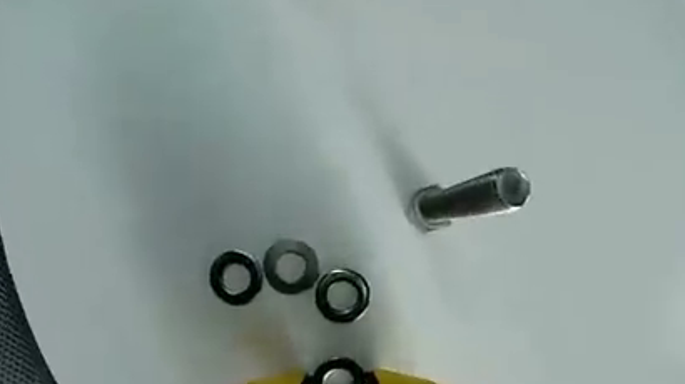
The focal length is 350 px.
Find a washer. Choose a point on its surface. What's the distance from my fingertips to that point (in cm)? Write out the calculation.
Where the fingertips would meet: pixel (343, 365), depth ≈ 12.8 cm
Washer: pixel (288, 246), depth ≈ 13.1 cm
Ahead = object depth - fingertip depth = 13.1 - 12.8 = 0.3 cm
Right of the fingertips ≈ -2.1 cm
Down from the fingertips ≈ -4.6 cm
Straight-line distance = sqrt(ahead^2 + right^2 + down^2) = sqrt(0.3^2 + (-2.1)^2 + (-4.6)^2) = 5.1 cm
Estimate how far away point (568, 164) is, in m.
0.132
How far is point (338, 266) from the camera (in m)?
0.131
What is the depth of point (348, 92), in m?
0.133
